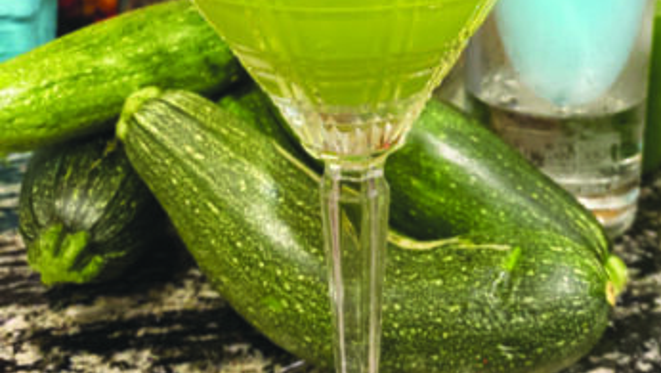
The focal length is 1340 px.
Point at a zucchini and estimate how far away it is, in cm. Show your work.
Location: (426, 284)
Endpoints: (117, 131), (587, 349)
Size in pixels = sqrt((587 - 117)^2 + (349 - 131)^2) = 518 px
Physical size ≈ 14.7 cm
Distance = focal length * physical size / size in pixels = 1340 * 14.7 / 518 = 38.0 cm
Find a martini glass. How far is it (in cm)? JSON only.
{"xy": [346, 83], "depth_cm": 33.6}
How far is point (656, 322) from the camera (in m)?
0.42
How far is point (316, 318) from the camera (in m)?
0.38
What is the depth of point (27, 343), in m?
0.41
